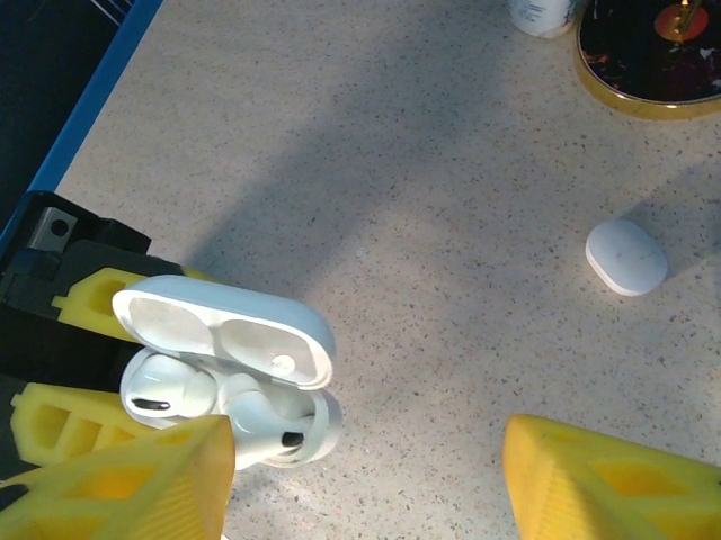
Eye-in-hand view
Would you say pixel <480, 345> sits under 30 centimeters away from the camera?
Nope.
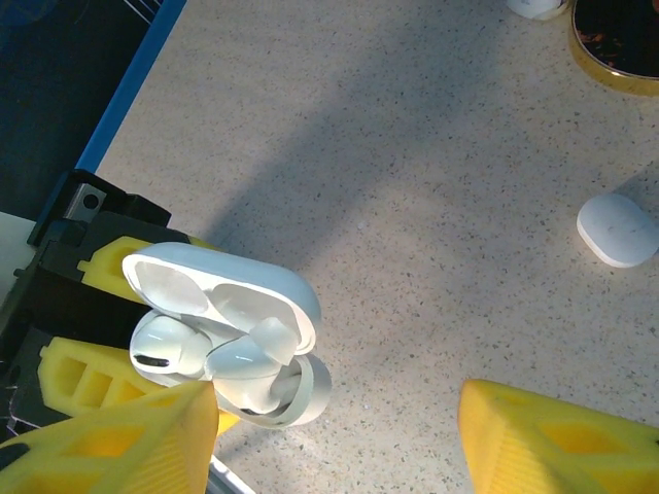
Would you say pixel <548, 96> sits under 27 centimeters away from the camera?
Nope.
